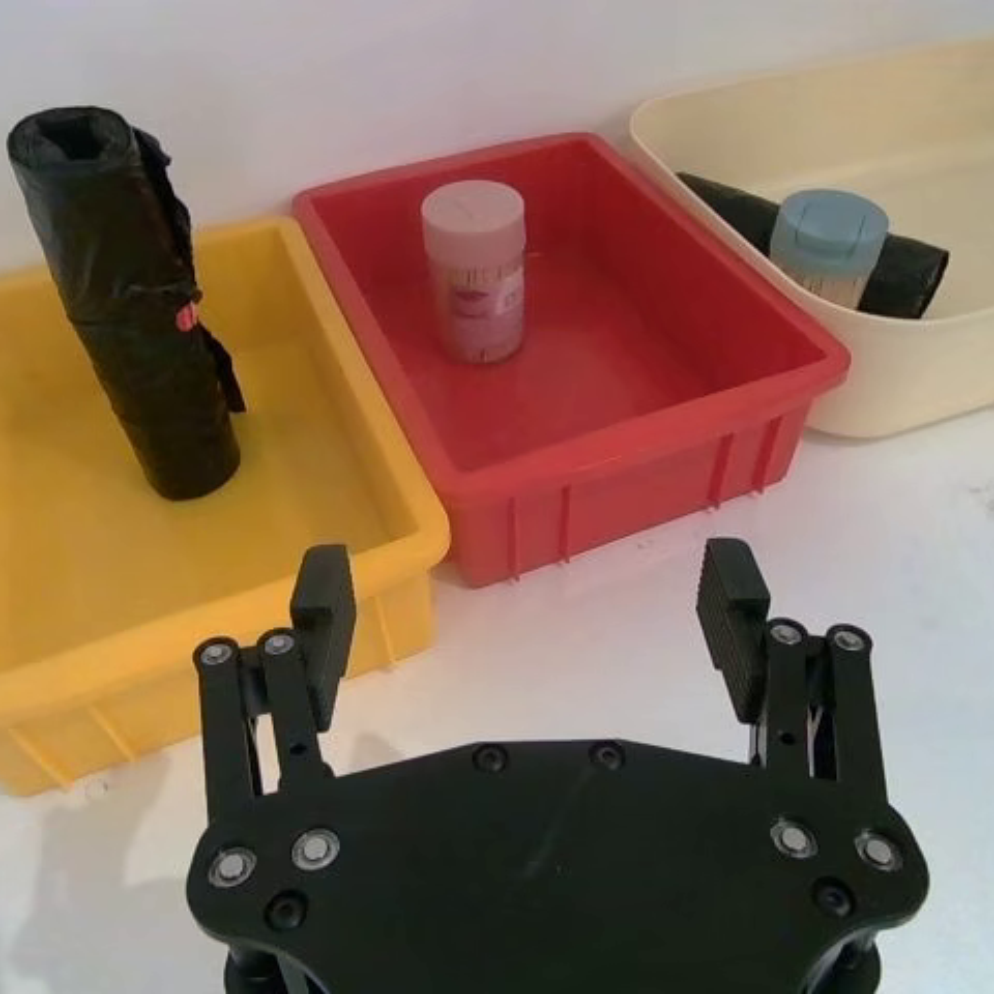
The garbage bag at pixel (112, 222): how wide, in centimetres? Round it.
Somewhere near 5 cm.
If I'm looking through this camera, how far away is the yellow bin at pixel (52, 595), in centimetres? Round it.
Looks like 35 cm.
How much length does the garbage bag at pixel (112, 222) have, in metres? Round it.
Around 0.17 m, longest side.
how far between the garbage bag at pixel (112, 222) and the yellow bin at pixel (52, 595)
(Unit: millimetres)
They're about 163 mm apart.
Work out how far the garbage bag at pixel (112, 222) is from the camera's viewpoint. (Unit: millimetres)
279 mm.
